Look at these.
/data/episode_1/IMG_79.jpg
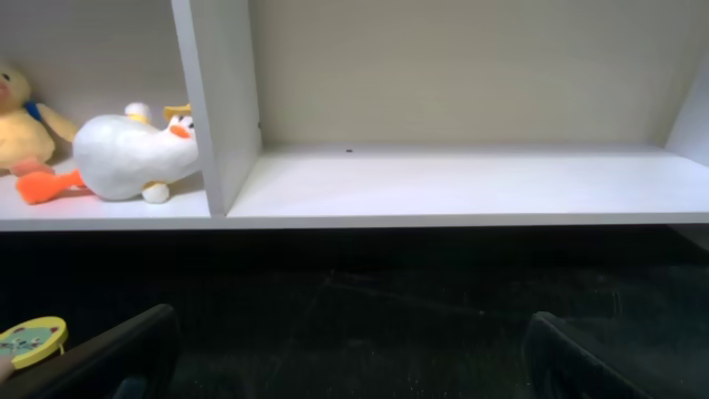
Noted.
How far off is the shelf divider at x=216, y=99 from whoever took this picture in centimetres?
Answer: about 30.5 centimetres
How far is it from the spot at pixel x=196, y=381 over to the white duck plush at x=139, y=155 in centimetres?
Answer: about 19.1 centimetres
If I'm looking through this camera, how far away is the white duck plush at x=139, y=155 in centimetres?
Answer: about 31.0 centimetres
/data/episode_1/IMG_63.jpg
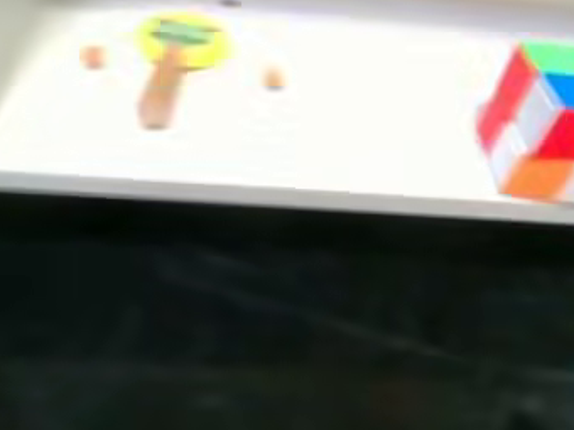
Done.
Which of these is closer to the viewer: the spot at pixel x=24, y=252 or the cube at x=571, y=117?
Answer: the cube at x=571, y=117
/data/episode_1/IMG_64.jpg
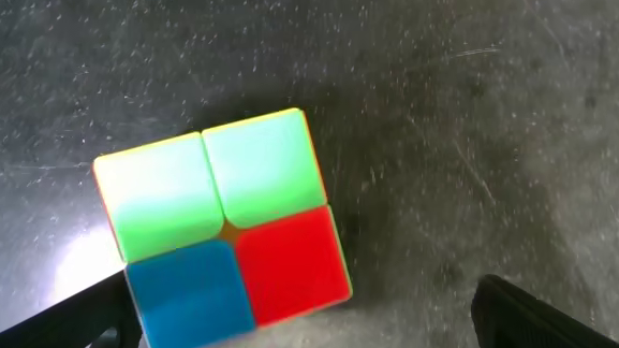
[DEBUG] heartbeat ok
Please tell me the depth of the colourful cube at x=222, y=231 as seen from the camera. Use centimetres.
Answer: about 8.8 centimetres
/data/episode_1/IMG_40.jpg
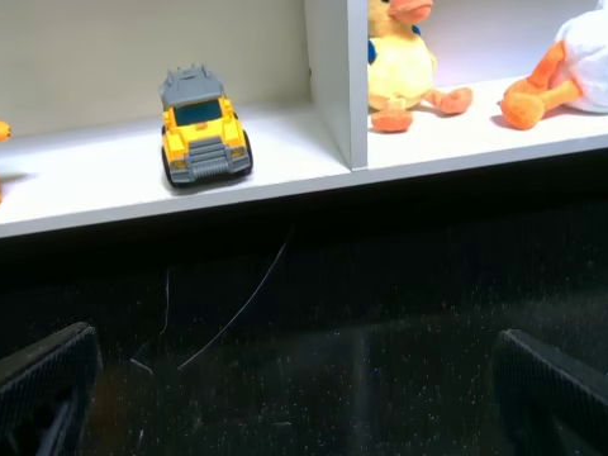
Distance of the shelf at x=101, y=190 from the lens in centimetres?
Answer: about 30.3 centimetres
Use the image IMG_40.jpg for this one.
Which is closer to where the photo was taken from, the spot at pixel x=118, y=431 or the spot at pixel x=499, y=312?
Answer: the spot at pixel x=118, y=431
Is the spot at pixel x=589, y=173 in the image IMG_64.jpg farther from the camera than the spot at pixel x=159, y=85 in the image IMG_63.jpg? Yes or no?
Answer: no
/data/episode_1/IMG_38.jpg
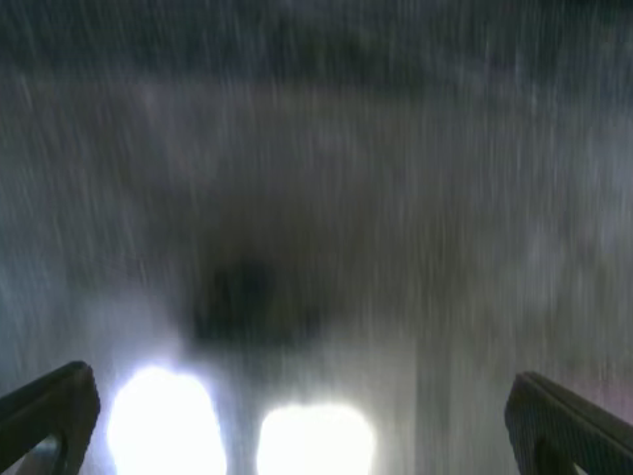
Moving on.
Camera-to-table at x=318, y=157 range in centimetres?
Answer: about 22.7 centimetres
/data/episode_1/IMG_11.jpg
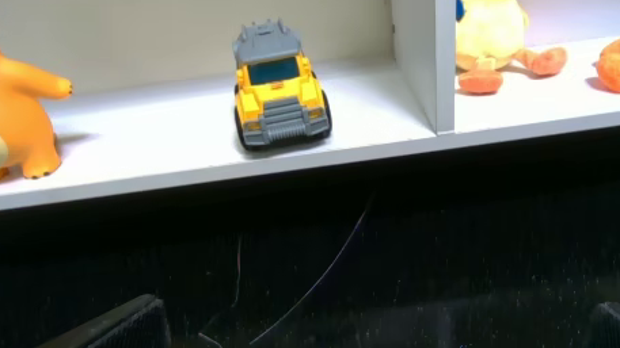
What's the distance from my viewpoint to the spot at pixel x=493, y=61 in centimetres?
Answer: about 34.1 centimetres
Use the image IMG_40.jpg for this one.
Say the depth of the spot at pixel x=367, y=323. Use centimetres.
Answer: about 31.4 centimetres
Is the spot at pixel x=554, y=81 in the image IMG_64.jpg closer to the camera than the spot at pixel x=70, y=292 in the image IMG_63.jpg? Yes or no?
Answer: yes
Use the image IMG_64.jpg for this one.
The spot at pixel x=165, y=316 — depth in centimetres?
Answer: about 8.4 centimetres
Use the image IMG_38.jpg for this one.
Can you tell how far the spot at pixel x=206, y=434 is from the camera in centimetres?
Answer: about 20.4 centimetres
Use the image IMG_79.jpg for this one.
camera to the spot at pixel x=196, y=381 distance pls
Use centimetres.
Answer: about 27.6 centimetres
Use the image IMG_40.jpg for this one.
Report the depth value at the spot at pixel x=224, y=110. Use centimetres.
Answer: about 29.0 centimetres
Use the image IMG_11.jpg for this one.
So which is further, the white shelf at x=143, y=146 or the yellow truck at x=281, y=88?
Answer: the white shelf
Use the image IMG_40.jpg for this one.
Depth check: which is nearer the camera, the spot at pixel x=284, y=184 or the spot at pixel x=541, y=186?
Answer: the spot at pixel x=284, y=184
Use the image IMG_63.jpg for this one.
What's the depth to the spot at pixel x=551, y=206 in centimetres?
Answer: about 26.1 centimetres
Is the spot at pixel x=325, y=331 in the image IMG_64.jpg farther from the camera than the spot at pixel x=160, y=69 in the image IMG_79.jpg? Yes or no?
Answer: no
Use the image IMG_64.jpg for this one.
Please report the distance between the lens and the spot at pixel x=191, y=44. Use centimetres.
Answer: about 13.3 centimetres
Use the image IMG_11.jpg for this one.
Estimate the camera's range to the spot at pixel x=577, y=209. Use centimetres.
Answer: about 35.9 centimetres
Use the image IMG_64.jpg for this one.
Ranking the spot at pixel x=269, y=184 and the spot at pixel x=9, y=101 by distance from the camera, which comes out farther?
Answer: the spot at pixel x=9, y=101
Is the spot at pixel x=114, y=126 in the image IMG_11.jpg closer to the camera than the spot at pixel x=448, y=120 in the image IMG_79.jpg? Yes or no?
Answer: yes
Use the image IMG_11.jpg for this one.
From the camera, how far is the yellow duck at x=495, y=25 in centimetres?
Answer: about 33.5 centimetres
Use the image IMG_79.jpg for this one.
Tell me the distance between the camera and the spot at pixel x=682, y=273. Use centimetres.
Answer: about 37.8 centimetres
